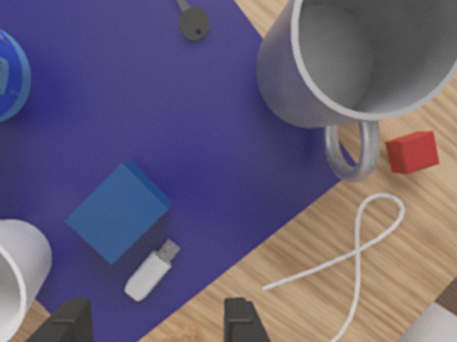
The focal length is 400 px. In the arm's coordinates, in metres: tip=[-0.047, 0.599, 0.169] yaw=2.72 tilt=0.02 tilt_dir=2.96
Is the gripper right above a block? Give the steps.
Block: pixel (119, 211)
Spot straight below the gripper: (177, 223)
Offset right in the picture ≈ -0.039 m
Offset up in the picture ≈ 0.018 m
Picture right, in the arm's axes = (cos(yaw), sin(yaw)) = (cos(2.72), sin(2.72)) = (-0.912, 0.409)
Picture up, in the arm's axes = (-sin(yaw), cos(yaw)) = (-0.409, -0.912)
Move = offset right × picture right + offset up × picture up = -0.039 × (-0.912, 0.409) + 0.018 × (-0.409, -0.912) = (0.028, -0.032) m
Target = tip + move = (-0.047, 0.599) + (0.028, -0.032) = (-0.019, 0.567) m
Length of the move = √(0.028² + (-0.032)²) = 0.043 m
Lined up (within 0.02 m)? 0.043 ≥ 0.02, so no
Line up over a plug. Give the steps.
Plug: pixel (151, 271)
Spot straight below the gripper: (177, 223)
Offset right in the picture ≈ -0.021 m
Offset up in the picture ≈ -0.037 m
Picture right, in the arm's axes = (cos(yaw), sin(yaw)) = (cos(2.72), sin(2.72)) = (-0.912, 0.409)
Picture up, in the arm's axes = (-sin(yaw), cos(yaw)) = (-0.409, -0.912)
Move = offset right × picture right + offset up × picture up = -0.021 × (-0.912, 0.409) + (-0.037) × (-0.409, -0.912) = (0.034, 0.025) m
Target = tip + move = (-0.047, 0.599) + (0.034, 0.025) = (-0.013, 0.624) m
Length of the move = √(0.034² + 0.025²) = 0.042 m
Already lined up (within 0.02 m)? 0.042 ≥ 0.02, so no
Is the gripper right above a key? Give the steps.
Key: pixel (188, 14)
Spot straight below the gripper: (177, 223)
Offset right in the picture ≈ 0.011 m
Offset up in the picture ≈ 0.152 m
Picture right, in the arm's axes = (cos(yaw), sin(yaw)) = (cos(2.72), sin(2.72)) = (-0.912, 0.409)
Picture up, in the arm's axes = (-sin(yaw), cos(yaw)) = (-0.409, -0.912)
Move = offset right × picture right + offset up × picture up = 0.011 × (-0.912, 0.409) + 0.152 × (-0.409, -0.912) = (-0.072, -0.134) m
Target = tip + move = (-0.047, 0.599) + (-0.072, -0.134) = (-0.119, 0.465) m
Length of the move = √((-0.072)² + (-0.134)²) = 0.152 m
Lined up (within 0.02 m)? 0.152 ≥ 0.02, so no
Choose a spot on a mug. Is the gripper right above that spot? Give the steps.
Mug: pixel (368, 36)
Spot straight below the gripper: (177, 223)
Offset right in the picture ≈ 0.139 m
Offset up in the picture ≈ 0.135 m
Picture right, in the arm's axes = (cos(yaw), sin(yaw)) = (cos(2.72), sin(2.72)) = (-0.912, 0.409)
Picture up, in the arm's axes = (-sin(yaw), cos(yaw)) = (-0.409, -0.912)
Move = offset right × picture right + offset up × picture up = 0.139 × (-0.912, 0.409) + 0.135 × (-0.409, -0.912) = (-0.182, -0.066) m
Target = tip + move = (-0.047, 0.599) + (-0.182, -0.066) = (-0.229, 0.533) m
Length of the move = √((-0.182)² + (-0.066)²) = 0.194 m
Lined up (within 0.02 m)? 0.194 ≥ 0.02, so no
